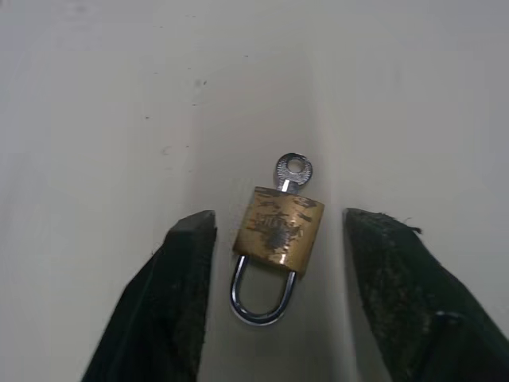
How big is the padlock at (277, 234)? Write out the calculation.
Actual size ≈ 5.6 cm
Edges: (248, 322), (303, 156)
Size in pixels = √((303 - 248)² + (322 - 156)²) = 175 px
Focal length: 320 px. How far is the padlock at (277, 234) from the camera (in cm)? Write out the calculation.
Distance = focal length · actual size / size in pixels = 320 · 5.6 / 175 = 10.2 cm
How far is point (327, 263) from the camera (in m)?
0.10
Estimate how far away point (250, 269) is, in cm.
10.2
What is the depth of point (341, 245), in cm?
10.3
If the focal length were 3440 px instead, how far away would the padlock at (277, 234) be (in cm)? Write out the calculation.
Distance = focal length · actual size / size in pixels = 3440 · 5.6 / 175 = 110.1 cm
